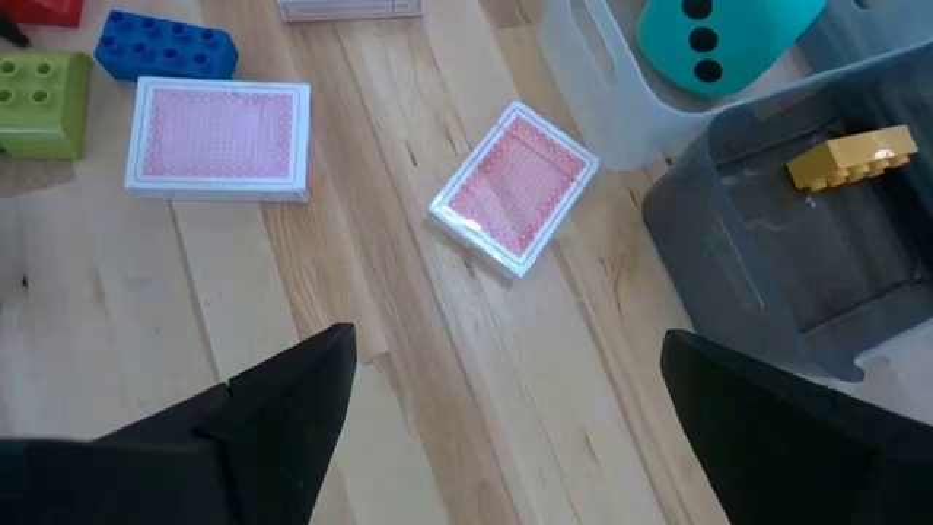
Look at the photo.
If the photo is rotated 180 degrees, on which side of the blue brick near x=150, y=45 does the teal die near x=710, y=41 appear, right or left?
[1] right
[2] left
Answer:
[2] left
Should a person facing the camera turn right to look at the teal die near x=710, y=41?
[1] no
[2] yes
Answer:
[1] no
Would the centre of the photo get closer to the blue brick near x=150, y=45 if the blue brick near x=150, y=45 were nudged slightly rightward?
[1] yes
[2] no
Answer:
[1] yes
